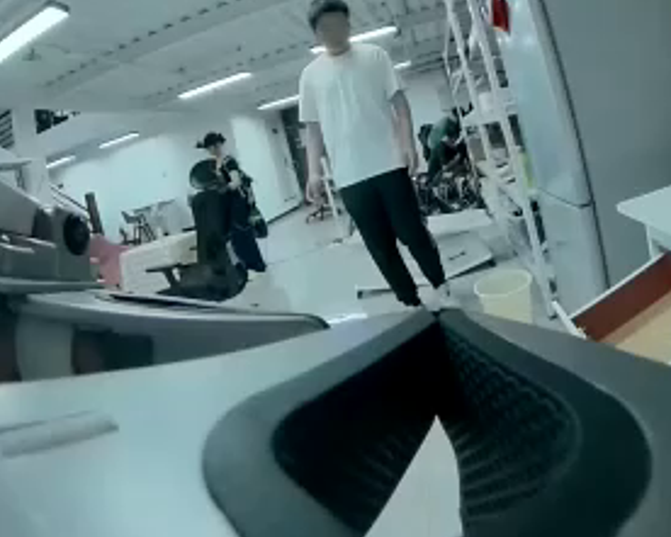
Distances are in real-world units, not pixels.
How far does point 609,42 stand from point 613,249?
0.659 metres

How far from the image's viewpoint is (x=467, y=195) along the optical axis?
141.08 inches

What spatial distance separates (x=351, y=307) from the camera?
272.9 centimetres

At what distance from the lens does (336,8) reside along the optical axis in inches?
58.63

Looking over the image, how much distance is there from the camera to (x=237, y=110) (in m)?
4.393

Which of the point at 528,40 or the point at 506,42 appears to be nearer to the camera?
the point at 528,40

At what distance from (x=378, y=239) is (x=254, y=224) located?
2628 millimetres

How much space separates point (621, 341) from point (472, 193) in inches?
121.74

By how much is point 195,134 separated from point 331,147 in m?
3.533

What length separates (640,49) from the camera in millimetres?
711

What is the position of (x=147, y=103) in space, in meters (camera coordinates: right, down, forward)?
(-2.694, -2.038, 4.715)

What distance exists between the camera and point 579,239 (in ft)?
3.348

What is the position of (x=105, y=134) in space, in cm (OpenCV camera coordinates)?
(-334.0, -161.9, 490.8)

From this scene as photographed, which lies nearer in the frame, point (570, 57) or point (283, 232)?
point (570, 57)

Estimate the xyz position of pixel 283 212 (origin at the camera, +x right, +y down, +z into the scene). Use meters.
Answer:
(-0.651, -0.661, 4.654)

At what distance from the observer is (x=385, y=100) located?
5.365 feet

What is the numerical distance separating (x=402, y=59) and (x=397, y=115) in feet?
8.390

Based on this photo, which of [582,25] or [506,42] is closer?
[582,25]

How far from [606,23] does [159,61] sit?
16.060 feet

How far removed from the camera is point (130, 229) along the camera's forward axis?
16.568ft

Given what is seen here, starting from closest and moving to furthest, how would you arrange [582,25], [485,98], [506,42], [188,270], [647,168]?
1. [582,25]
2. [647,168]
3. [506,42]
4. [485,98]
5. [188,270]

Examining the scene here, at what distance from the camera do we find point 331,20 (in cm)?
151.1

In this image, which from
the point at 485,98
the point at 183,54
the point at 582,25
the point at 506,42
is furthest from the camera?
the point at 183,54
